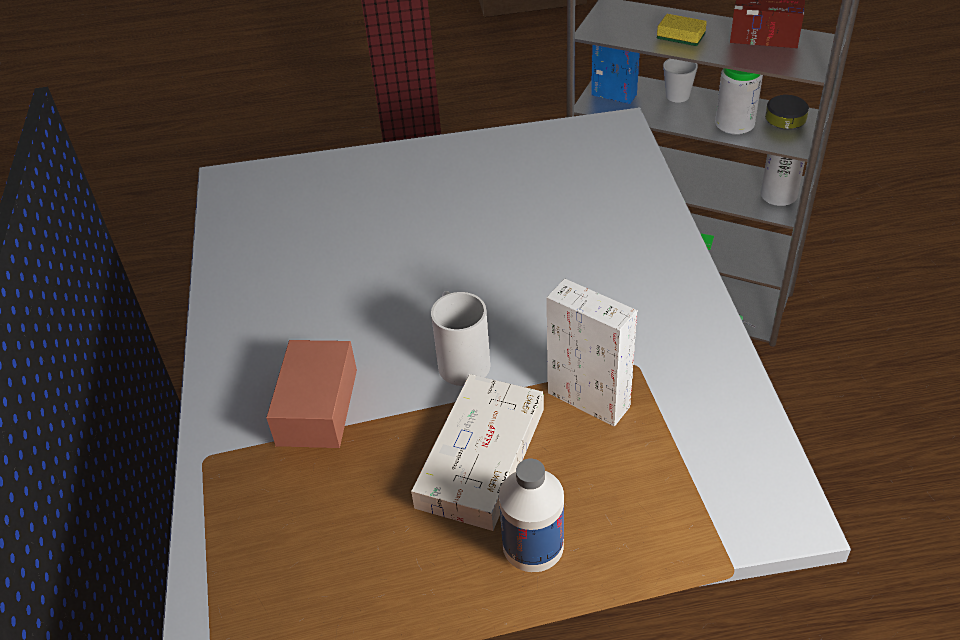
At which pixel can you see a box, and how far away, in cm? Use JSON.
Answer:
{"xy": [478, 451], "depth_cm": 119.1}

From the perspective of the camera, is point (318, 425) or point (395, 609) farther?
point (318, 425)

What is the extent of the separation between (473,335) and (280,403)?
9.92 inches

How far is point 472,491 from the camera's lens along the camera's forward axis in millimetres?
1151

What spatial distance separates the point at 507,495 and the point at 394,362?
1.152 feet

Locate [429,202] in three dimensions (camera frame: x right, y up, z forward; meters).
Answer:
(-0.080, 0.186, 1.588)

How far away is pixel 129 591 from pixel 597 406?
2.771ft

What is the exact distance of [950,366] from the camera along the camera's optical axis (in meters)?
2.321

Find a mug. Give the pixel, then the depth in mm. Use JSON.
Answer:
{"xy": [460, 344], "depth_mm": 1258}

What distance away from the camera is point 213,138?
3.147m

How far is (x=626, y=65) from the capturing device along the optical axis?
2.134 metres

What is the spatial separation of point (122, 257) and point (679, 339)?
6.243 feet

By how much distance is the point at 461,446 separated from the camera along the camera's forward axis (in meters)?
1.198

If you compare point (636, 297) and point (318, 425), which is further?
point (636, 297)

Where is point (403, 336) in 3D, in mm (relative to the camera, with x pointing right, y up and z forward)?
(-105, -23, 1383)

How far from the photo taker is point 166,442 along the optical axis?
76.51 inches

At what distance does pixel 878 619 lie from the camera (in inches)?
74.63

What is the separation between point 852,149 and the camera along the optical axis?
9.573 ft

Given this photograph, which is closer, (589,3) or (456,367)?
(456,367)
